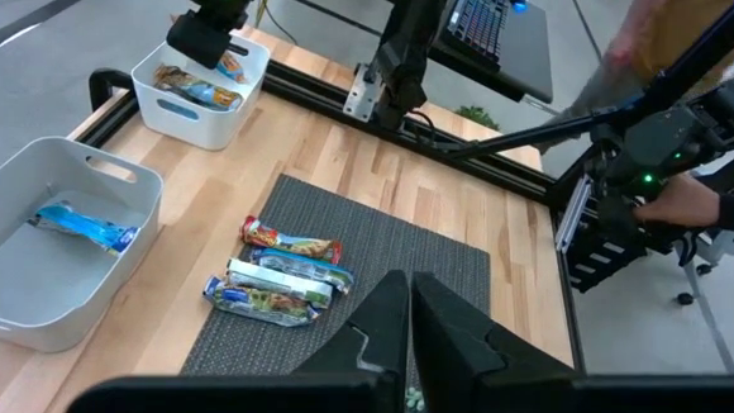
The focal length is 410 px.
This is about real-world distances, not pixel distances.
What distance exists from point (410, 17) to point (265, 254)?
1.353ft

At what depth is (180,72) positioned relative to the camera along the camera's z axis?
2.026ft

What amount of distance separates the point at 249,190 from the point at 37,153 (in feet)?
0.787

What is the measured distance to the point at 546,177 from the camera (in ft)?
2.647

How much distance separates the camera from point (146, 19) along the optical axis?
6.905 feet

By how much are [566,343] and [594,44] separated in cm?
405.7

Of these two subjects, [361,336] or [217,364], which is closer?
[361,336]

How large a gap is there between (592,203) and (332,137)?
52.8 cm

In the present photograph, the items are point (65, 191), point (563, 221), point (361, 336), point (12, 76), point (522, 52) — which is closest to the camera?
point (361, 336)

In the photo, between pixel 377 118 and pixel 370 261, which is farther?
pixel 377 118

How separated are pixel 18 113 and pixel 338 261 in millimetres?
1630

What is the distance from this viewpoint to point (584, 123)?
26.16 inches

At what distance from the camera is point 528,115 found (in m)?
2.579

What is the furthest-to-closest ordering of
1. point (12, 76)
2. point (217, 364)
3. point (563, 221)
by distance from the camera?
1. point (12, 76)
2. point (563, 221)
3. point (217, 364)

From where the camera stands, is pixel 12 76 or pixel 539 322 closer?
pixel 539 322

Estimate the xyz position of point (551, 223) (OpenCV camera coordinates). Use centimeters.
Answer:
(35.0, 3.3, 77.2)

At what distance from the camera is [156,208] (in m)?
0.453

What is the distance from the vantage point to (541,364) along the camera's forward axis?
0.060 meters

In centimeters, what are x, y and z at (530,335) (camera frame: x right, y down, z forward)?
(24.0, 18.8, 59.1)

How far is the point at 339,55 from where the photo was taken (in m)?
2.429

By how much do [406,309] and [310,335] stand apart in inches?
16.89

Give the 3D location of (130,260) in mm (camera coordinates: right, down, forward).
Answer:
(-253, 58, 438)

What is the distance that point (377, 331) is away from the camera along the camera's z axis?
0.232 ft
